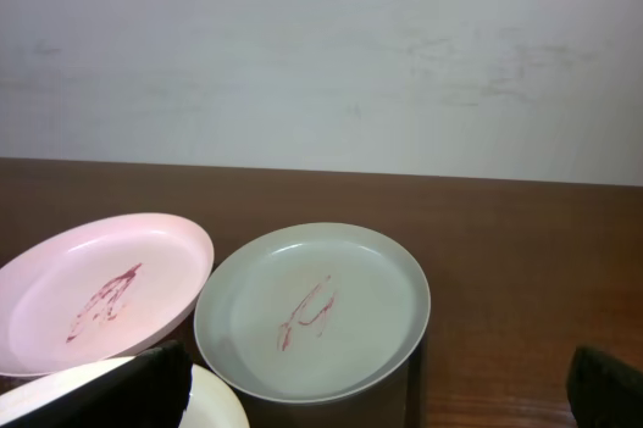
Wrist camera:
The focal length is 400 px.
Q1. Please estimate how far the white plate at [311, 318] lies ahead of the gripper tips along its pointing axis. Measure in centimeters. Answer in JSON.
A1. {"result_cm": 19.2}

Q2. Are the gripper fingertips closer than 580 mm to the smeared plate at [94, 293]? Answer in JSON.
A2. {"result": true}

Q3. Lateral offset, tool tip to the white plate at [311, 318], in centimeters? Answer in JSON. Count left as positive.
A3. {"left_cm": 5.6}

